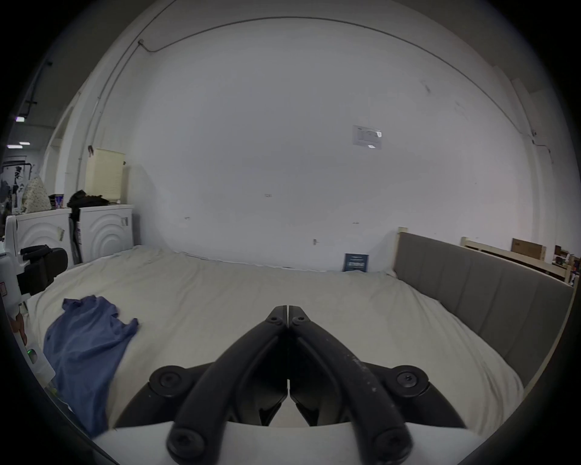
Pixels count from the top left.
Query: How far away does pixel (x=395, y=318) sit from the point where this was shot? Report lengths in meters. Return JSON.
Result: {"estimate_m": 0.521}
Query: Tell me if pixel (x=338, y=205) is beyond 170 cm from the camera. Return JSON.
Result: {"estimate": false}
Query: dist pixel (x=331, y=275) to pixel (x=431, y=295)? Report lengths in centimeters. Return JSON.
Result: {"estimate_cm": 59.0}
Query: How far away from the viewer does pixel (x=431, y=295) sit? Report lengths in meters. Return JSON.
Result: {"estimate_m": 0.595}
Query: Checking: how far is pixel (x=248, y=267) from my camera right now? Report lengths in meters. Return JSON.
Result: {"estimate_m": 1.039}
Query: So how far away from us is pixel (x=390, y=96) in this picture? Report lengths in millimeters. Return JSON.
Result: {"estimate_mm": 973}
